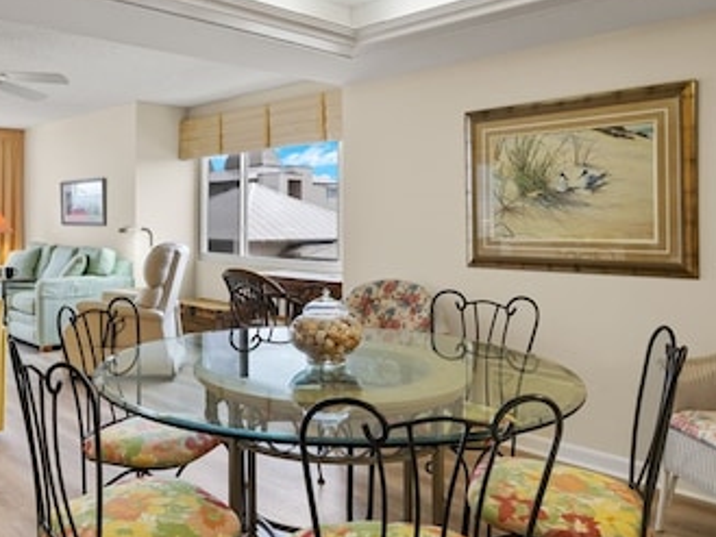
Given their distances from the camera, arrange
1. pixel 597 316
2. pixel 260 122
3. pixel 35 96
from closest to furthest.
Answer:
pixel 597 316 < pixel 35 96 < pixel 260 122

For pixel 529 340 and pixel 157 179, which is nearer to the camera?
pixel 529 340

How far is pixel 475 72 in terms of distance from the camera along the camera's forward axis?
3977mm

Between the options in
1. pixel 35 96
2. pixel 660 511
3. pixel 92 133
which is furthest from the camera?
pixel 92 133

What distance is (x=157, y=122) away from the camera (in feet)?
21.3

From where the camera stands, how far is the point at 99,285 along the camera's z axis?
604 centimetres

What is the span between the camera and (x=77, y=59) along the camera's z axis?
4.63 metres

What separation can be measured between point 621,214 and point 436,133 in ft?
3.69

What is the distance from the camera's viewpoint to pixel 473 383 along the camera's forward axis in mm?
2454

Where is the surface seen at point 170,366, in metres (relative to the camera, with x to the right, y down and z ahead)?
(-0.69, 0.36, 2.47)

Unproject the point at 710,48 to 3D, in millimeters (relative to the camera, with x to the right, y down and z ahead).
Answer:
(1527, -982, 3290)

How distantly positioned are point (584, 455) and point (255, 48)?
8.79 feet

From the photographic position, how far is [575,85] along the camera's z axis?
3644mm

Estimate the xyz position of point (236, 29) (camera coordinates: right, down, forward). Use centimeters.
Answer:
(-58, -114, 317)

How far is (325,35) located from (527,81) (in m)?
1.10

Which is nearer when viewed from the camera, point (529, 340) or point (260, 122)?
point (529, 340)

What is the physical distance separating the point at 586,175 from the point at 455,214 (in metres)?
0.75

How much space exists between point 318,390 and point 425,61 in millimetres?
2455

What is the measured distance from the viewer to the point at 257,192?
20.6ft

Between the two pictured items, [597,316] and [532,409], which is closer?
[532,409]

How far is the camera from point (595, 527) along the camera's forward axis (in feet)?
6.47

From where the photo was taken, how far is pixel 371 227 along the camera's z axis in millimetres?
4529

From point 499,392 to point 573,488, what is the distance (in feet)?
1.14
